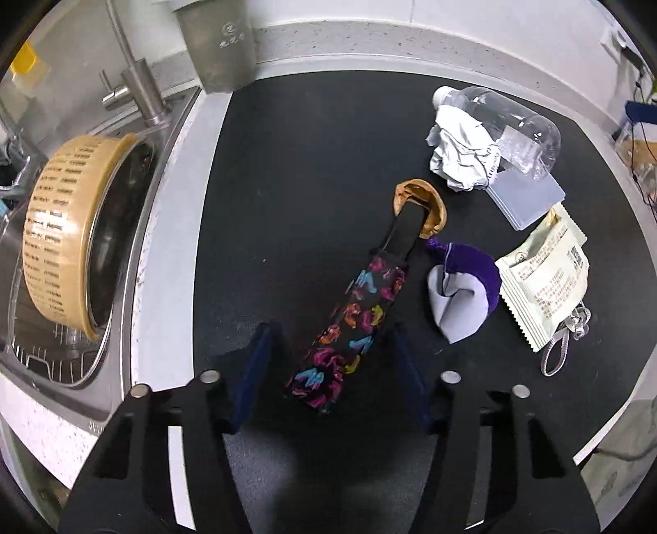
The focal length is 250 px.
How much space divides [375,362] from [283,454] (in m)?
0.069

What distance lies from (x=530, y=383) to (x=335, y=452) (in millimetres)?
127

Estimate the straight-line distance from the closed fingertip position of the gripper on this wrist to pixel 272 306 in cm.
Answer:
3.2

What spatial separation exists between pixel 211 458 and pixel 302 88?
302mm

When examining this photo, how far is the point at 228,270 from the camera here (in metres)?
0.142

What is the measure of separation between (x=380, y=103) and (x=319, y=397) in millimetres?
253

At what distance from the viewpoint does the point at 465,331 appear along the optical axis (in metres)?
0.108

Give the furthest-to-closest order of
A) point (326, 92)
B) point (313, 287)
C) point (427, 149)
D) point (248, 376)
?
1. point (326, 92)
2. point (427, 149)
3. point (313, 287)
4. point (248, 376)

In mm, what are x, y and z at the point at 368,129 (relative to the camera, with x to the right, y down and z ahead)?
(35, -118, 193)

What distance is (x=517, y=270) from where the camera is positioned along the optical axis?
4.69 inches

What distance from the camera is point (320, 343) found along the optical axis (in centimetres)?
10.4

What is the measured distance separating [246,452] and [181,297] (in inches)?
3.85

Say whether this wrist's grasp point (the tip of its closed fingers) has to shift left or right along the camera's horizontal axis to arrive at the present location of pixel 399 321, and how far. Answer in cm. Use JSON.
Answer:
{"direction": "right", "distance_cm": 3.8}

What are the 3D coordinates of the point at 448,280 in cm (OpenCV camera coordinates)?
(6.0, 0.7, 11.6)

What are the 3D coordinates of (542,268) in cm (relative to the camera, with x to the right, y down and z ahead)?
(12.9, 0.2, 11.2)

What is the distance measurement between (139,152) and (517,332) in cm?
33.3

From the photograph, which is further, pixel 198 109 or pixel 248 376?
pixel 198 109

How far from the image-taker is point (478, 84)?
0.258m

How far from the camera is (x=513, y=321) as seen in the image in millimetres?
125

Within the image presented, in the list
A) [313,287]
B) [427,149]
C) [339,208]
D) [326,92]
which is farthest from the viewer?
[326,92]

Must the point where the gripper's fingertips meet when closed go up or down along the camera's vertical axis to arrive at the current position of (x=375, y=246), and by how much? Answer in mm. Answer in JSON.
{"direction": "up", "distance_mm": 46}

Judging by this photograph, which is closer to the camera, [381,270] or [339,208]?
[381,270]

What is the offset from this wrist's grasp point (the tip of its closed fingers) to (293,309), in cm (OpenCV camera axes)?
(-1.8, -1.2, 0.2)

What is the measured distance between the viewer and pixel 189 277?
0.140 m

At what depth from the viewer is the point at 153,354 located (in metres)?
0.121

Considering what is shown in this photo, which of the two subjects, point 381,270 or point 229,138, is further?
point 229,138

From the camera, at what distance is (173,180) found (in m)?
0.175
